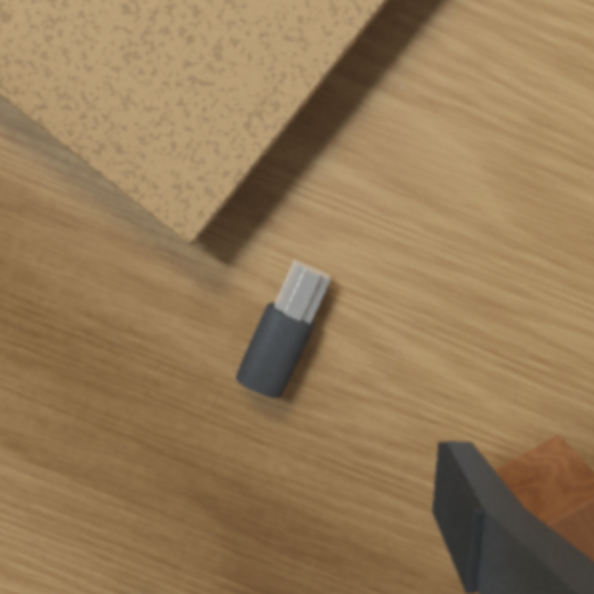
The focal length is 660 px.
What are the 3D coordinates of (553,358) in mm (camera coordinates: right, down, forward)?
(81, 19, 212)

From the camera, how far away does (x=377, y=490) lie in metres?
0.222

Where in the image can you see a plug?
(282, 332)

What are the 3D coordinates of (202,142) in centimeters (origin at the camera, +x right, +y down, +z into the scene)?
(-2.6, -4.2, 17.6)

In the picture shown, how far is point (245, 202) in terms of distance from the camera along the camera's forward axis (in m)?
0.200

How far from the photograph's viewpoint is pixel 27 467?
21.9cm

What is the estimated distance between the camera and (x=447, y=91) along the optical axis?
0.635 ft

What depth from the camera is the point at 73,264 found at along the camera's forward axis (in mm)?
204

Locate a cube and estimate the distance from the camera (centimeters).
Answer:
[581, 512], 18.4 centimeters

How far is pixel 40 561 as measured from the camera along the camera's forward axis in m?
0.227

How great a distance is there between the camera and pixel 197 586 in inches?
9.02

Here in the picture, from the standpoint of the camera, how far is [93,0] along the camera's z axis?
16.8 cm
